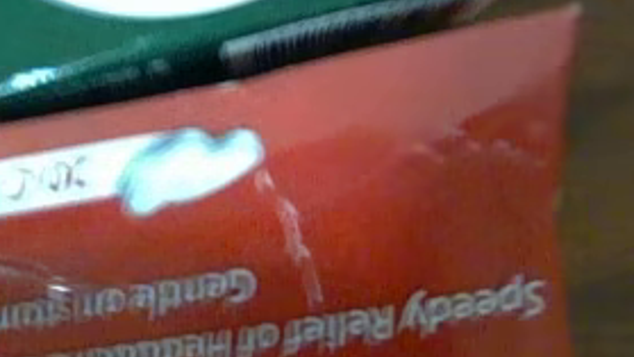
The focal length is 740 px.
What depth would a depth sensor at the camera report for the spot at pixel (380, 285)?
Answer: 0.066 m
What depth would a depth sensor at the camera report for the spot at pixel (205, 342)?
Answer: 0.065 m
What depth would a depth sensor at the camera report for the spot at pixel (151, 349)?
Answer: 0.065 m
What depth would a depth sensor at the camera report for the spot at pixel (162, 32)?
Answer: 0.072 m
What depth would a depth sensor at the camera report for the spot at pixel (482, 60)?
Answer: 0.069 m
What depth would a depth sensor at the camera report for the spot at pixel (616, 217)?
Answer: 0.101 m
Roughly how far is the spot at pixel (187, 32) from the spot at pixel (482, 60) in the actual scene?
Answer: 0.027 m
